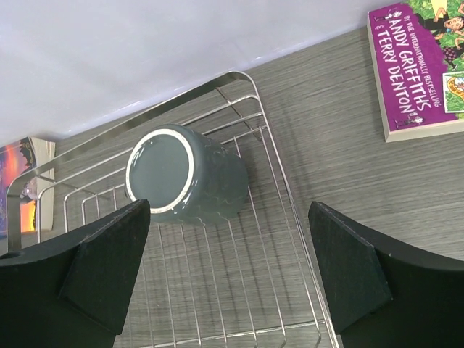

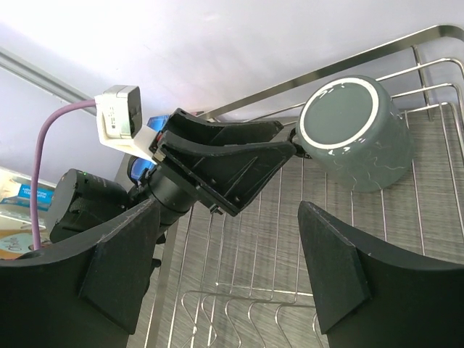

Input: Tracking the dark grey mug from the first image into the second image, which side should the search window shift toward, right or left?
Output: right
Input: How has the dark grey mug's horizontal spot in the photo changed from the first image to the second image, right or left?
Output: right
